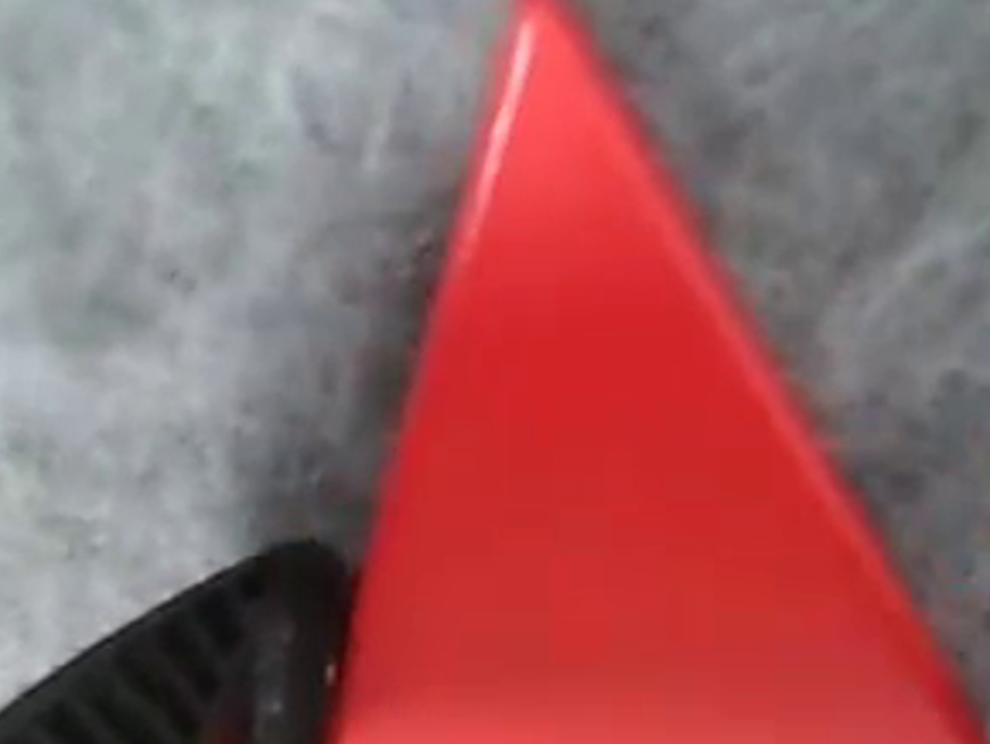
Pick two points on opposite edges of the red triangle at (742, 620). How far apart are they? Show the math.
Physical size ≈ 4.1 cm
Edge pixels: (379, 523), (950, 676)
Size in pixels = √((950 - 379)² + (676 - 523)²) = 591 px
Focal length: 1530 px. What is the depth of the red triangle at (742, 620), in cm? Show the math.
Distance from the camera = focal length · physical size / size in pixels = 1530 · 4.1 / 591 = 10.6 cm
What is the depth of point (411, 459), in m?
0.100
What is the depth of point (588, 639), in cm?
10.5
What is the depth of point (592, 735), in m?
0.109
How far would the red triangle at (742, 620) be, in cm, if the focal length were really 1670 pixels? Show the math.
Distance from the camera = focal length · physical size / size in pixels = 1670 · 4.1 / 591 = 11.6 cm
